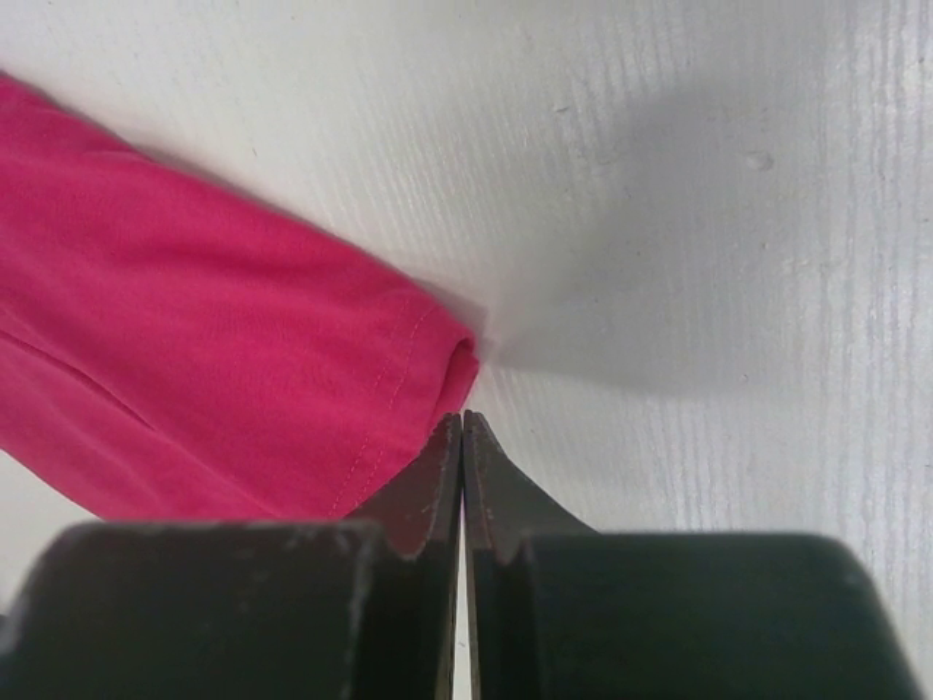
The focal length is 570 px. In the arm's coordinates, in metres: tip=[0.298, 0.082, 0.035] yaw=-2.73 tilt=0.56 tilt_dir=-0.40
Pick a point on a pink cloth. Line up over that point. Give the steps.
Pink cloth: pixel (212, 360)
Spot straight below the gripper: (496, 381)
Error right in the image: about -0.104 m
Error up in the image: about -0.008 m (measured in the arm's xy plane; from this camera angle, the point appears above the landing spot)
Image right, in the arm's axes = (cos(yaw), sin(yaw)) = (cos(-2.73), sin(-2.73)) = (-0.916, -0.400)
Image up, in the arm's axes = (-sin(yaw), cos(yaw)) = (0.400, -0.916)
Move = error right * image right + error up * image up = -0.104 * (-0.916, -0.400) + (-0.008) * (0.400, -0.916) = (0.092, 0.049) m
Goal = tip + move = (0.298, 0.082) + (0.092, 0.049) = (0.390, 0.131) m
Distance to move = sqrt(0.092^2 + 0.049^2) = 0.104 m
Already lined up (within 0.02 m)? 0.104 >= 0.02, so no
